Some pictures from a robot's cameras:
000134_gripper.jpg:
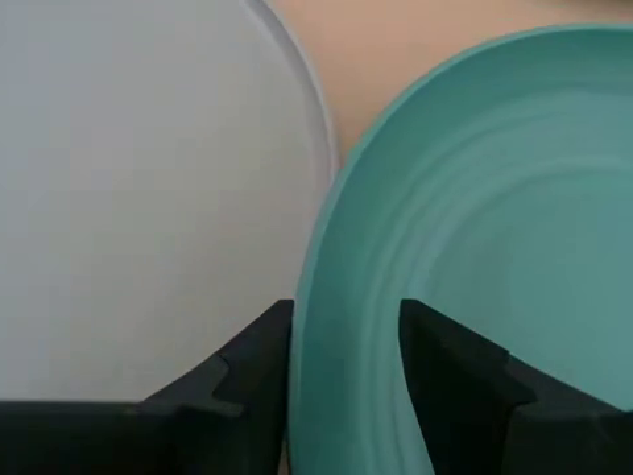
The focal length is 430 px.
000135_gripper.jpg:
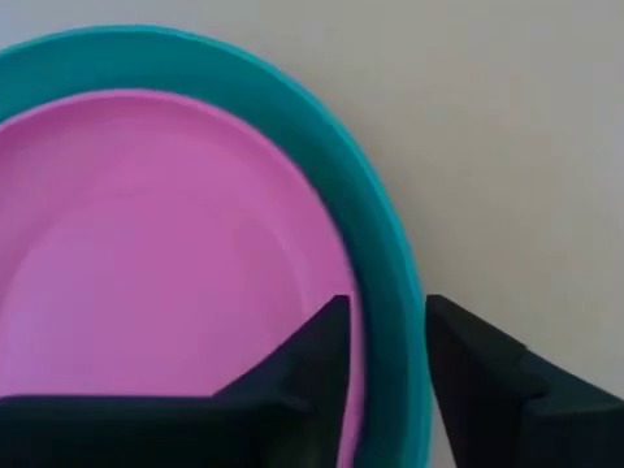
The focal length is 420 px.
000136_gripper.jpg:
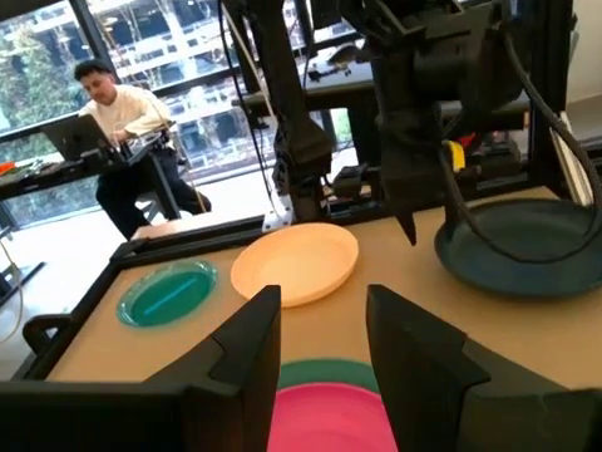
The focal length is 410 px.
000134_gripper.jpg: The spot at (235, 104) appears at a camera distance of 0.150 m.
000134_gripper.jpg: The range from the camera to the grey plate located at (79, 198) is 0.133 m.
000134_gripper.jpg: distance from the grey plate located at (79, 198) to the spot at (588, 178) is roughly 0.170 m
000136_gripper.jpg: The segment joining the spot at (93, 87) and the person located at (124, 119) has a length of 0.260 m.
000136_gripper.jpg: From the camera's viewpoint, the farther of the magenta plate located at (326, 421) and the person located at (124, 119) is the person.
